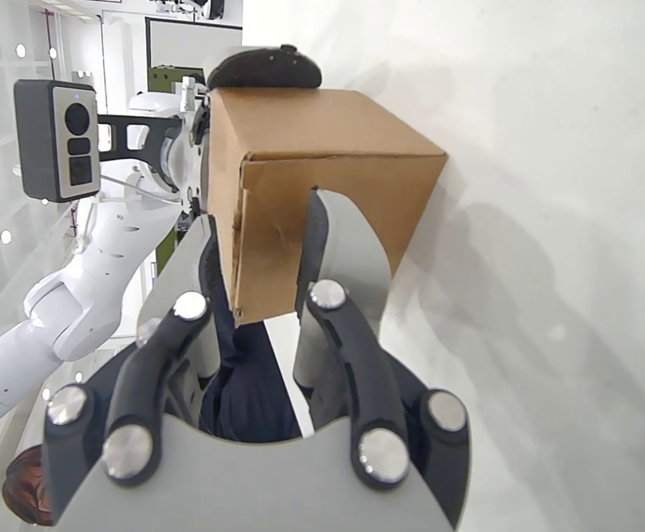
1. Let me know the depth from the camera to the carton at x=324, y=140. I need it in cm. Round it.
12 cm
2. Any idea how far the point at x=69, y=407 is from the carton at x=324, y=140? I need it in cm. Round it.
11 cm
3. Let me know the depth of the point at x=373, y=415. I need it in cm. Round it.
7 cm
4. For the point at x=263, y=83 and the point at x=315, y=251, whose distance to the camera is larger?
The point at x=263, y=83
